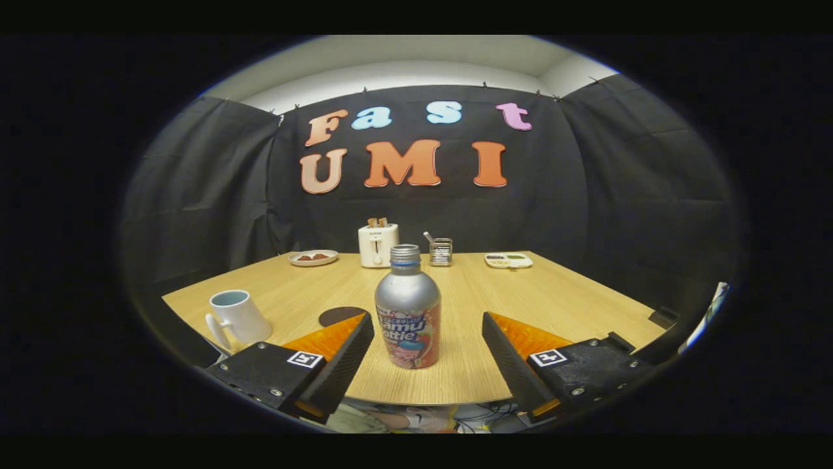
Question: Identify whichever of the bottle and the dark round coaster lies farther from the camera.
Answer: Probably the dark round coaster.

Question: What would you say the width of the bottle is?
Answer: 6.5 centimeters or so.

